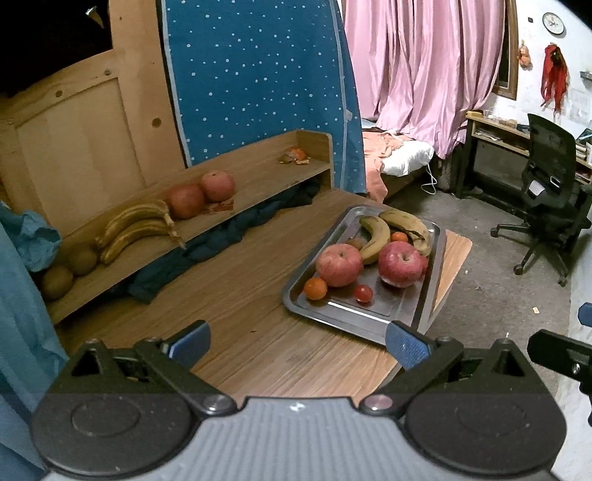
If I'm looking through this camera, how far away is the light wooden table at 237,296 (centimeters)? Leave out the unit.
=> 41.4
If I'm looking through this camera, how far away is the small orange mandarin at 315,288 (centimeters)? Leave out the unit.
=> 38.0
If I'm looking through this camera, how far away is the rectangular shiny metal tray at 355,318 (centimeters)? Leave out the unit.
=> 36.2
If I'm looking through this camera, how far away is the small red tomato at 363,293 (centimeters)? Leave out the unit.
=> 37.2
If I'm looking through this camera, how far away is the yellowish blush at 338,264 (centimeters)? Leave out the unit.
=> 37.5
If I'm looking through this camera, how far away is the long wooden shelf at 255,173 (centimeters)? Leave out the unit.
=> 59.8
